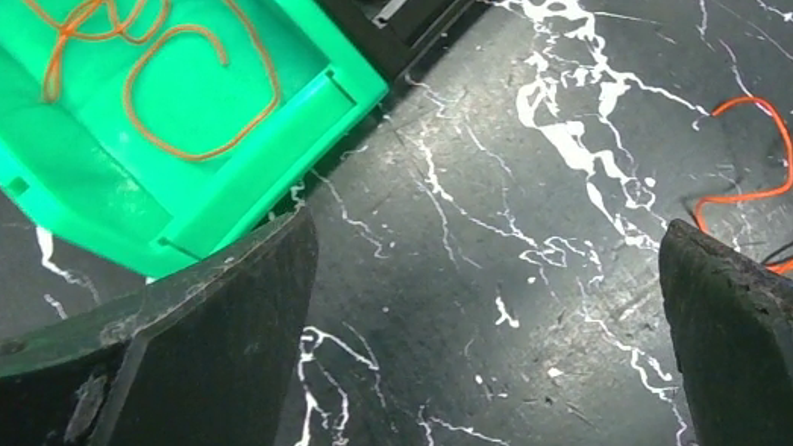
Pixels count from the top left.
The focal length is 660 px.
(1) If the wrist turned the camera toward the green bin at 144,207, would it be turning left or right?
Solution: left
(2) Suppose a camera move to centre the green bin at 144,207 is too large. Which side of centre will the green bin at 144,207 end up on, right or left?
Solution: right
